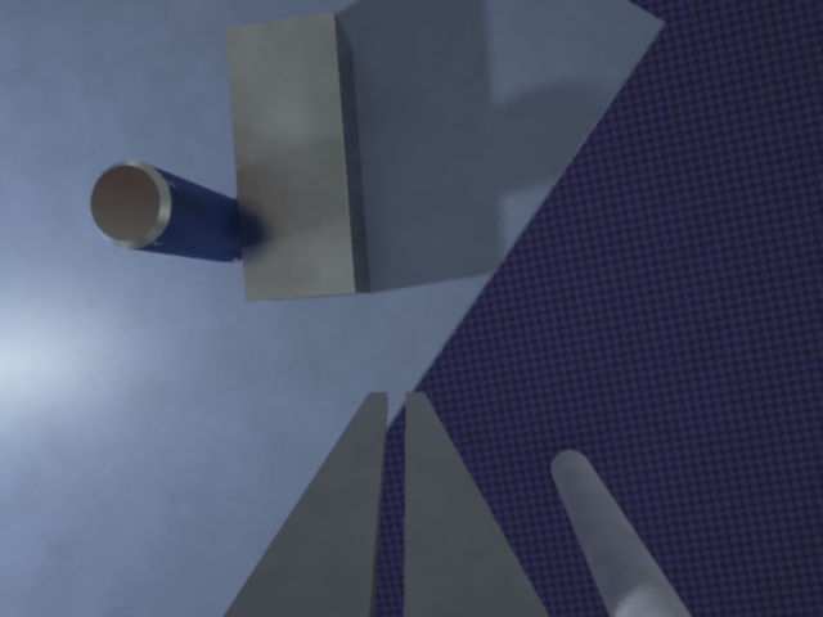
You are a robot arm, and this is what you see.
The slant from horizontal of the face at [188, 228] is 90 deg.
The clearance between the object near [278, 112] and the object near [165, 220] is 0.6 cm.
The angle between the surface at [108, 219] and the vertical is 90 deg.
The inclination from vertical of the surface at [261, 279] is 90 deg.
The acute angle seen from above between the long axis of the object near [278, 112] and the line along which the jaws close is 86 deg.
